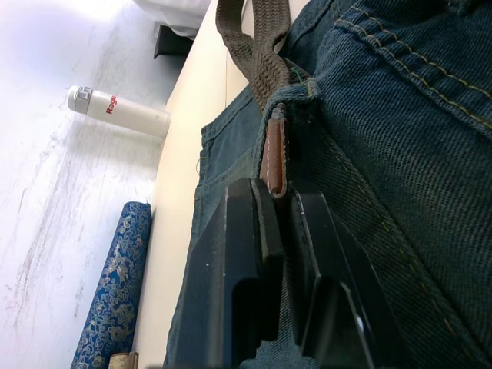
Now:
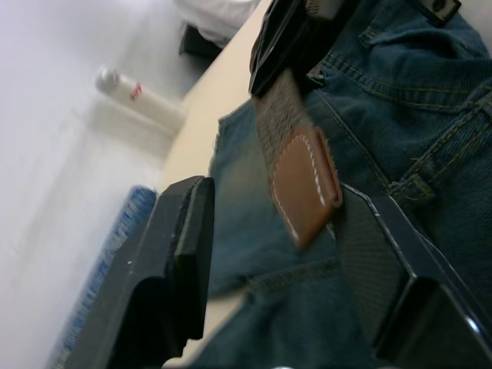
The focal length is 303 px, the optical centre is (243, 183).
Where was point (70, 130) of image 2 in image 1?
[52, 157]
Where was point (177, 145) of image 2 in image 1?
[165, 152]
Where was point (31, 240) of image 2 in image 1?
[27, 277]
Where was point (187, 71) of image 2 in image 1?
[165, 73]
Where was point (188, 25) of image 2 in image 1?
[161, 26]
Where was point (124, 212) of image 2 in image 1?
[118, 232]
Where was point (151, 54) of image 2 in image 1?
[126, 63]
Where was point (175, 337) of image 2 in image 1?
on the gripper
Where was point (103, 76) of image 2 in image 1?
[74, 96]
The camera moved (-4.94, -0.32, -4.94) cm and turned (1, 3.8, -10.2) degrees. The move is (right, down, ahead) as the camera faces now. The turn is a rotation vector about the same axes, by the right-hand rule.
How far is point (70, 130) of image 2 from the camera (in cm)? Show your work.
Match in image 1: (52, 157)
Lens distortion: small
Corrected for the turn = (52, 157) rotated by (-1, -3.8, 10.2) degrees = (31, 125)
Shift in x = 31 - 70 = -39 px
Pixels from centre = 31 - 243 = -212 px
Depth = (focal length * move right - pixels from centre * move ahead) / shift = (303 * (-4.94) - (-212) * (-4.94)) / (-39) = (-1496.82 - 1047.28) / (-39) = -2544.1 / (-39) = 65.2 cm
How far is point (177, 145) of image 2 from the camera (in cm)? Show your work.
Match in image 1: (165, 152)
Lens distortion: small
Corrected for the turn = (165, 152) rotated by (-1, -3.8, 10.2) degrees = (150, 141)
Shift in x = 150 - 177 = -27 px
Pixels from centre = 150 - 243 = -93 px
Depth = (focal length * move right - pixels from centre * move ahead) / shift = (303 * (-4.94) - (-93) * (-4.94)) / (-27) = (-1496.82 - 459.42) / (-27) = -1956.24 / (-27) = 72.5 cm
